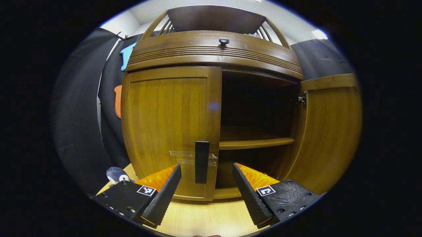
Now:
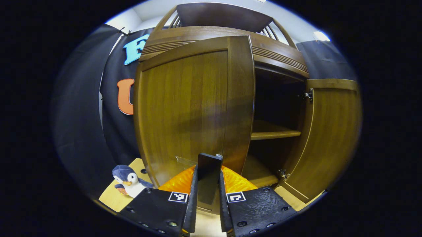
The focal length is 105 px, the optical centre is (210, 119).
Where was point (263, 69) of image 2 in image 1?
[252, 73]
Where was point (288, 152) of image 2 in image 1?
[281, 160]
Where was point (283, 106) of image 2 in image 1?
[276, 112]
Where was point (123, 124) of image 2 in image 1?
[120, 128]
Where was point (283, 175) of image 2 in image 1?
hidden
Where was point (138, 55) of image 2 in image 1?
hidden
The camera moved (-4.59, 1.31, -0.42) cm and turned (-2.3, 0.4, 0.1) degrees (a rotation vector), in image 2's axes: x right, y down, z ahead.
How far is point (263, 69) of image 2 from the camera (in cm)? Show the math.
In image 1: (252, 73)
Lens distortion: too large to triangulate
Depth by eye ≈ 21.8 cm
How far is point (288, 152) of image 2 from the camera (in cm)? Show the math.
In image 1: (281, 160)
Lens distortion: too large to triangulate
Depth by eye ≈ 30.8 cm
